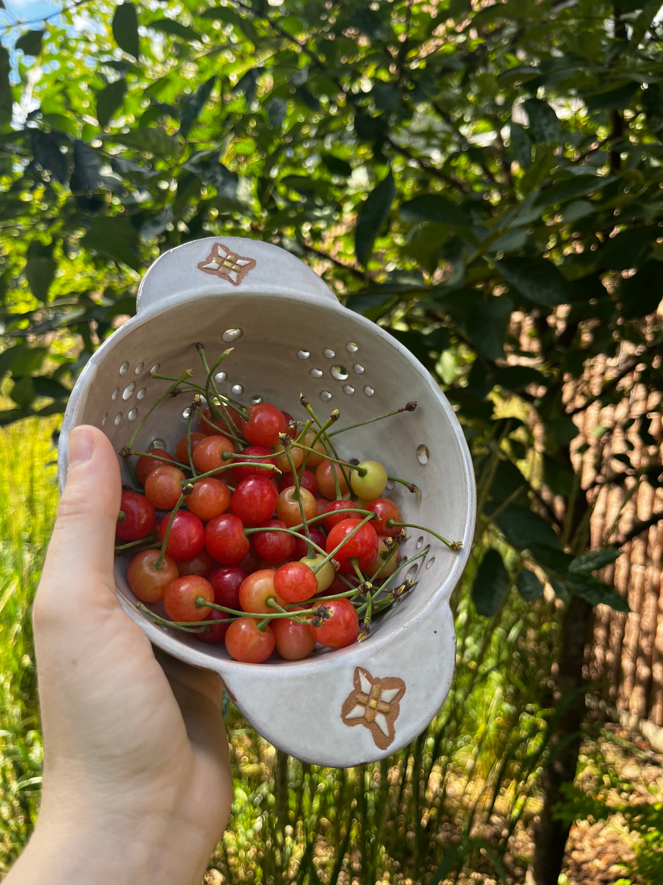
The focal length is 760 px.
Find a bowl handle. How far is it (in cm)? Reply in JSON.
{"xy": [228, 272], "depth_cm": 26.6}
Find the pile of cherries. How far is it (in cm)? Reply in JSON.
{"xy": [259, 530], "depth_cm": 28.5}
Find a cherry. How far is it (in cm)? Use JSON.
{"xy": [150, 576], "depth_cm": 26.6}
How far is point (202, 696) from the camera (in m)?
0.296
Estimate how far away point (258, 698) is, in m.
0.218
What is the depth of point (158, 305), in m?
0.248
